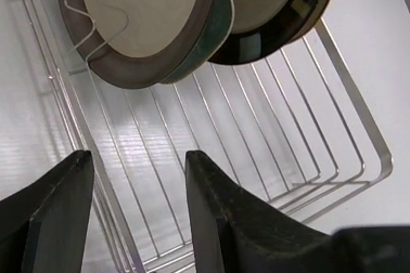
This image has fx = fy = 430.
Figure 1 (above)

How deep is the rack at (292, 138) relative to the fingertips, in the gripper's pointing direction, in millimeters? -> 227 millimeters
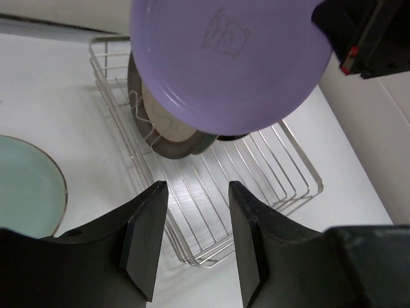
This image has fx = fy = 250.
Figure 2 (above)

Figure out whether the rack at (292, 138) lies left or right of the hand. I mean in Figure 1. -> Right
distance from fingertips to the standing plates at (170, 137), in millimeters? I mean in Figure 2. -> 284 millimeters
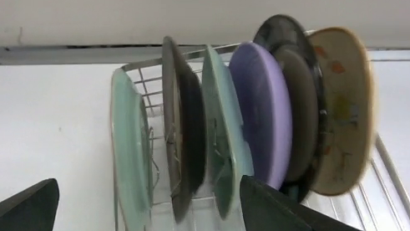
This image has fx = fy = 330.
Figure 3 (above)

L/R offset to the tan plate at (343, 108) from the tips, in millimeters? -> 189 millimeters right
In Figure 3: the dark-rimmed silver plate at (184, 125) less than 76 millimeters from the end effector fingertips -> No
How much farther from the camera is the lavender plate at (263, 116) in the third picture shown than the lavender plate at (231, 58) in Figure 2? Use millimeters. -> 78 millimeters
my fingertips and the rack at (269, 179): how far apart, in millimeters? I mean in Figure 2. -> 445 millimeters
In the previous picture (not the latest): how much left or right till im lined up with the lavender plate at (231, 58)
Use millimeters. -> 31 millimeters right
